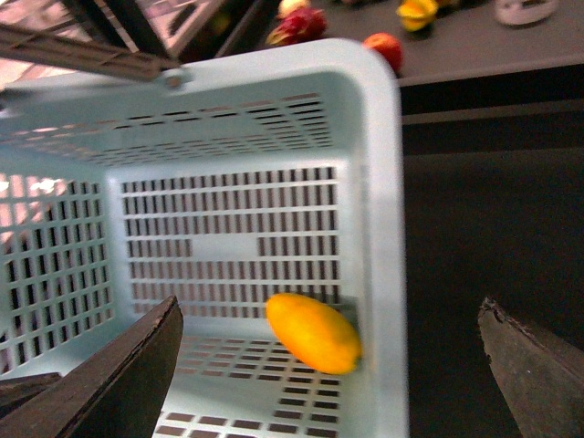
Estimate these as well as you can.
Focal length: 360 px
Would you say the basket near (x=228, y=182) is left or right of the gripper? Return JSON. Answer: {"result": "left"}
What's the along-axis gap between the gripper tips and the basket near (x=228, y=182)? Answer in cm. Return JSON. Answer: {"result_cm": 29.9}
